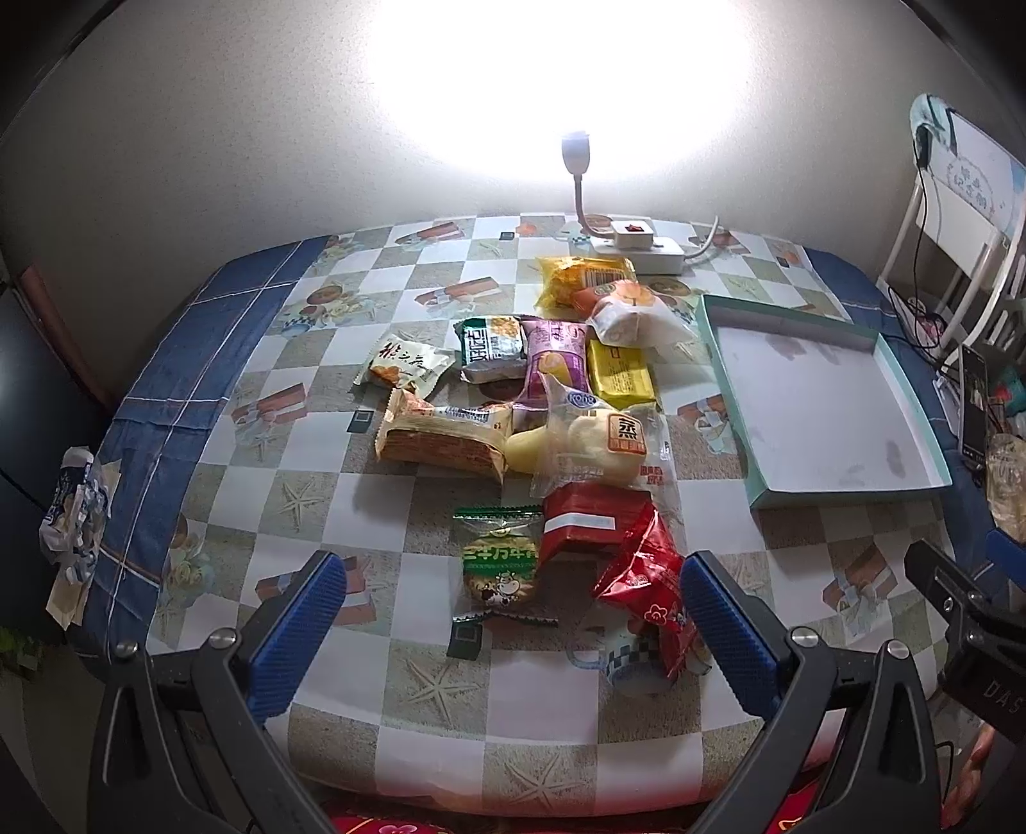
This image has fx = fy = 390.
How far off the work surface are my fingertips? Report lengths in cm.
The drop is 12.3 cm.
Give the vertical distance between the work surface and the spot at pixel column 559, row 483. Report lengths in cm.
It's 3.3 cm up.
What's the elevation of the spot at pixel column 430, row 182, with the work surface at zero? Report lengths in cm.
Its height is 6.2 cm.
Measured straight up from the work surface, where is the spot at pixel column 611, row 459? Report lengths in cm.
Its height is 4.0 cm.
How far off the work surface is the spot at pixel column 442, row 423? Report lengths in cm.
Its height is 3.7 cm.
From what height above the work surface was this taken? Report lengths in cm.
It's 25.1 cm up.
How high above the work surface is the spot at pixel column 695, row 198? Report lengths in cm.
It's 4.7 cm up.
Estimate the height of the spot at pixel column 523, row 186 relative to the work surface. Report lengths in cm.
It's 4.5 cm up.
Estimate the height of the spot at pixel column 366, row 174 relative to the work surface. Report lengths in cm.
It's 9.4 cm up.
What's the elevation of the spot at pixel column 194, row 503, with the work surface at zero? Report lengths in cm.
Its height is 0.0 cm.
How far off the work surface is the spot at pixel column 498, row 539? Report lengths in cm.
It's 1.7 cm up.
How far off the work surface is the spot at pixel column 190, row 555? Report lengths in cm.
It's 0.0 cm up.
